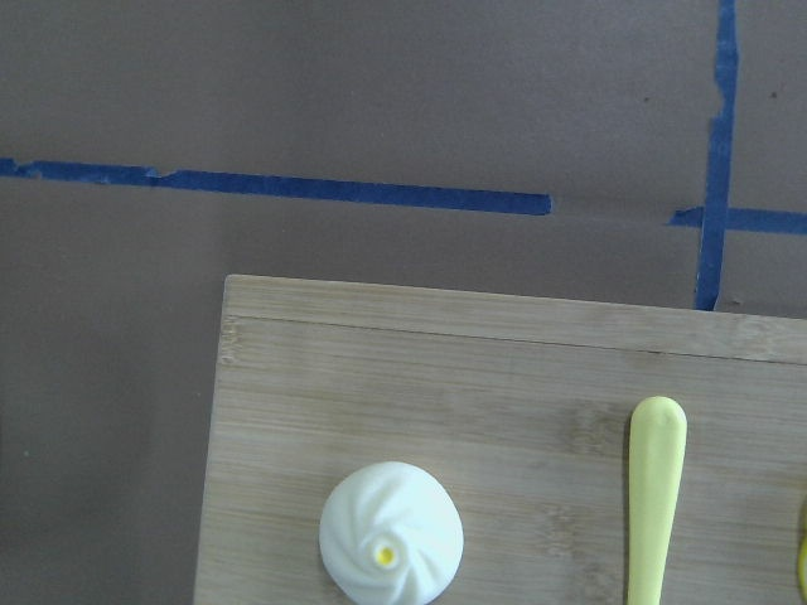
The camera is 10.8 inches above the table.
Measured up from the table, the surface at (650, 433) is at 1.0 inches.
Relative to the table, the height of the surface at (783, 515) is 0.7 inches.
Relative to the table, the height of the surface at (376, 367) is 0.7 inches.
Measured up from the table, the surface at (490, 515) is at 0.7 inches.
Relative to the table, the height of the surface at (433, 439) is 0.7 inches.
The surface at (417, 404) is 0.7 inches above the table.
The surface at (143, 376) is 0.0 inches above the table.
